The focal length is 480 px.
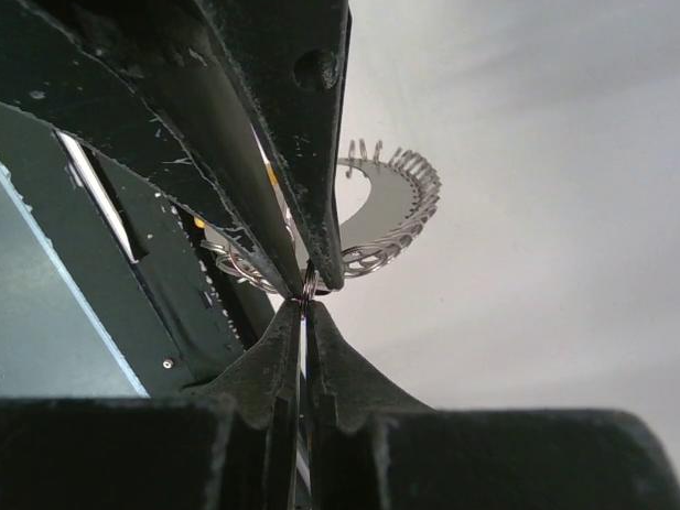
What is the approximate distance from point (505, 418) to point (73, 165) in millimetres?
390

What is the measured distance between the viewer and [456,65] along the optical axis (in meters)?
0.312

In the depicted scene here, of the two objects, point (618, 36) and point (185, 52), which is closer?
point (185, 52)

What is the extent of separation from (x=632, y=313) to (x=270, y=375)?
1.290 ft

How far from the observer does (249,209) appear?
0.105 meters

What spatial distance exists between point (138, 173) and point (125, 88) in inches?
0.90

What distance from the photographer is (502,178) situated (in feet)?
1.134

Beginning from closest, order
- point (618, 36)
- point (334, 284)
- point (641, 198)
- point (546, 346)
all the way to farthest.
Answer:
point (334, 284)
point (618, 36)
point (641, 198)
point (546, 346)

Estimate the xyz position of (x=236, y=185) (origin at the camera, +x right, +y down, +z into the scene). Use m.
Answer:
(-0.022, -0.015, 0.099)

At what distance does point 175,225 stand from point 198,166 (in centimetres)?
30.0

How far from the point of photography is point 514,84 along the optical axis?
31.6cm

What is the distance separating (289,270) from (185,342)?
330 millimetres

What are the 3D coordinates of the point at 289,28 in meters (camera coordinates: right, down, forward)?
(-0.007, -0.031, 0.065)

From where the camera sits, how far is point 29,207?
0.367 meters

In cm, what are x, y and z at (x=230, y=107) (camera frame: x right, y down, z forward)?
(-2.4, -3.2, 10.3)

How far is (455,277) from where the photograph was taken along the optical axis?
384mm

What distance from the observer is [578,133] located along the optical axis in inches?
12.96

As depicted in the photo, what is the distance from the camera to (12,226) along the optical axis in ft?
1.234

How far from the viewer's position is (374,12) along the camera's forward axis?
0.299m

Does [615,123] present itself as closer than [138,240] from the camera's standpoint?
Yes

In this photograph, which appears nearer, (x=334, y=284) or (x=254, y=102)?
(x=254, y=102)

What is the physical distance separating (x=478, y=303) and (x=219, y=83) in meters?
0.336

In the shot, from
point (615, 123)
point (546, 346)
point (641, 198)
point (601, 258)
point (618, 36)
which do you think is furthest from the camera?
point (546, 346)
